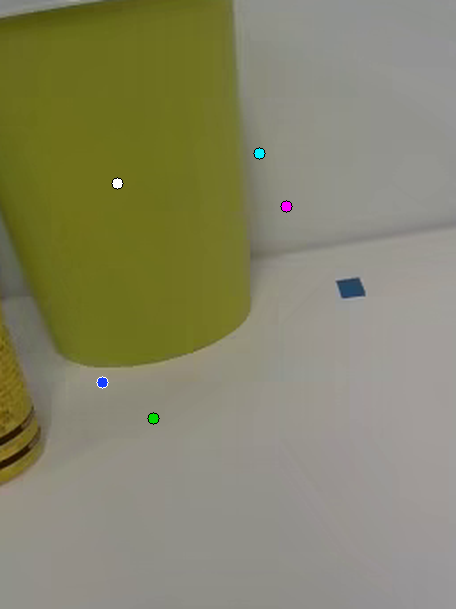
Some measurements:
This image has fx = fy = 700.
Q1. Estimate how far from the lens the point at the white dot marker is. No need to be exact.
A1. Maybe 423 millimetres.

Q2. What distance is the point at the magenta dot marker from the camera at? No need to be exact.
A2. 624 millimetres, roughly.

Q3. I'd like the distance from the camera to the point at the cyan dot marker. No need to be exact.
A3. It's roughly 603 millimetres from the lens.

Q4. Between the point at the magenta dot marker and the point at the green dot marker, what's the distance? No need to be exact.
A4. Around 278 millimetres, point to point.

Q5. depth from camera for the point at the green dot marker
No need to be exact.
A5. It's roughly 414 millimetres from the lens.

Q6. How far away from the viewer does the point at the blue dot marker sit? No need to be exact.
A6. Close to 465 millimetres.

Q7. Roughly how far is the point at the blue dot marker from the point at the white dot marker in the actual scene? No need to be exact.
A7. My estimate is 133 millimetres.

